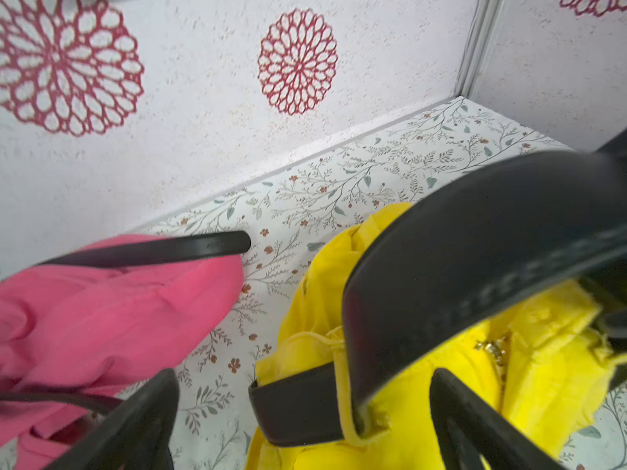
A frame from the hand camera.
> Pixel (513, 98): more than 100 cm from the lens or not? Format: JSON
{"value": false}
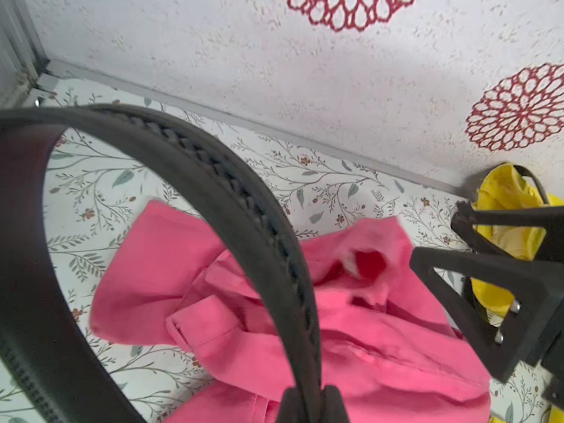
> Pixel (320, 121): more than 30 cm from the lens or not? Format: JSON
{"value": true}
